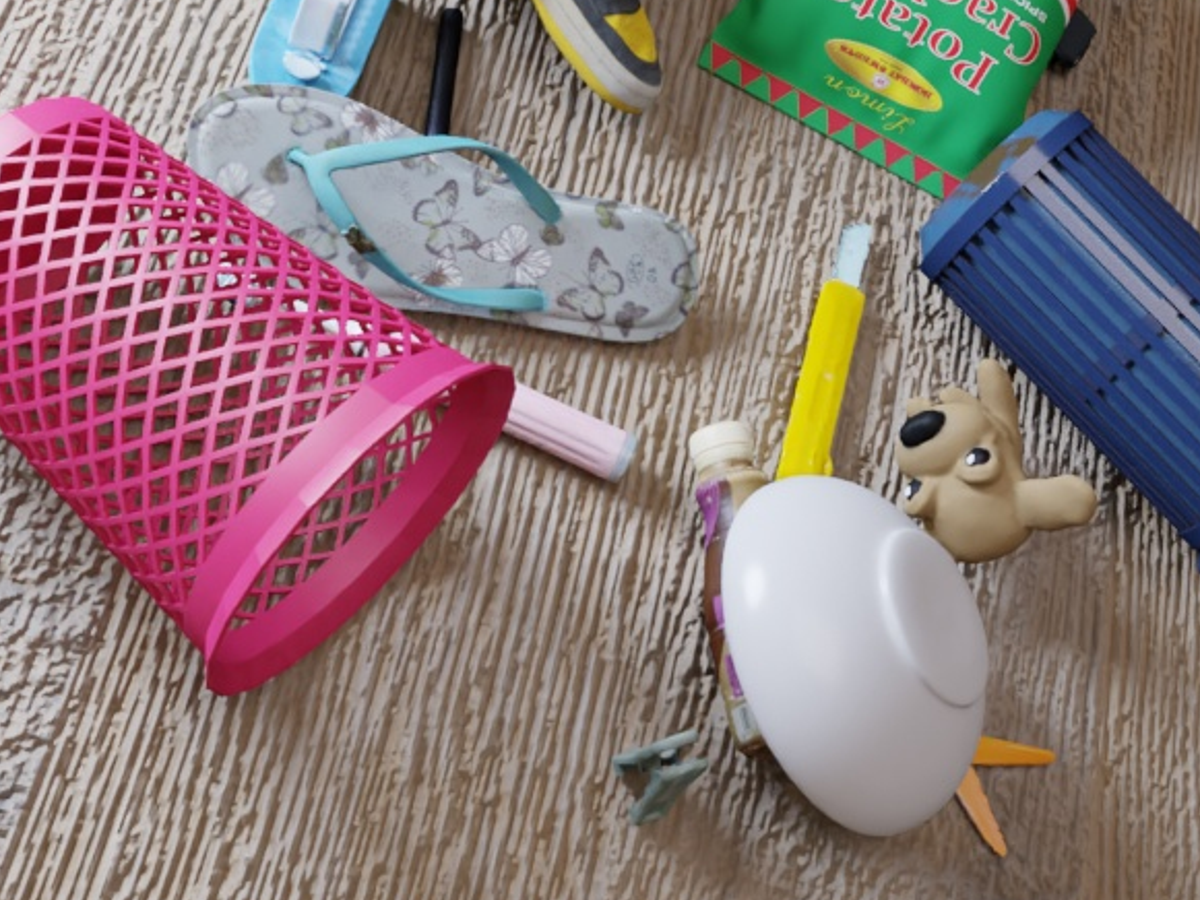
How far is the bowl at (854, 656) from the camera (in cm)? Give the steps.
Edge pixels: (854, 483), (854, 833)
Real span across the line of sight ≈ 16.6 cm
Span in the image = 833 − 483 = 350 px
Focal length ≈ 1900 px
Depth = focal length × real span / span in the image = 1900 × 16.6 / 350 = 90.1 cm
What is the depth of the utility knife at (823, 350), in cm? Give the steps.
Edge pixels: (860, 222), (802, 475)
Real span across the line of sight ≈ 14.3 cm
Span in the image = √((860 − 802)² + (475 − 222)²) = 260 px
Depth = focal length × real span / span in the image = 1900 × 14.3 / 260 = 104.5 cm
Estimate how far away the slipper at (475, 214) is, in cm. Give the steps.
Edge pixels: (185, 140), (691, 307)
Real span across the line of sight ≈ 26.8 cm
Span in the image = √((691 − 185)² + (307 − 140)²) = 533 px
Depth = focal length × real span / span in the image = 1900 × 26.8 / 533 = 95.5 cm
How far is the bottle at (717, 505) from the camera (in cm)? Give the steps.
Edge pixels: (726, 420), (749, 753)
Real span across the line of sight ≈ 16.6 cm
Span in the image = √((749 − 726)² + (753 − 420)²) = 334 px
Depth = focal length × real span / span in the image = 1900 × 16.6 / 334 = 94.4 cm
